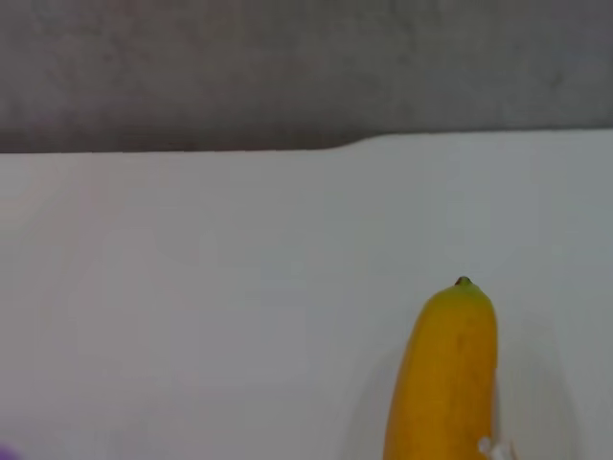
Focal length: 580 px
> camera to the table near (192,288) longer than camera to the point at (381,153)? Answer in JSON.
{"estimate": false}
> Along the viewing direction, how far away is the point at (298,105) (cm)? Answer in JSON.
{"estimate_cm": 46.6}
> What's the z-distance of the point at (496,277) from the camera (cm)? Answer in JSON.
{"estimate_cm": 36.5}
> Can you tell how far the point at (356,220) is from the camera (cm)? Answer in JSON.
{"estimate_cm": 40.2}
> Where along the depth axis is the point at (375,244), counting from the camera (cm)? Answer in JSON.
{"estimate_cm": 38.8}
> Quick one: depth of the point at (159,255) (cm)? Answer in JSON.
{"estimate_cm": 39.8}
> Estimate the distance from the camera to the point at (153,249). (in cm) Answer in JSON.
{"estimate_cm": 40.2}
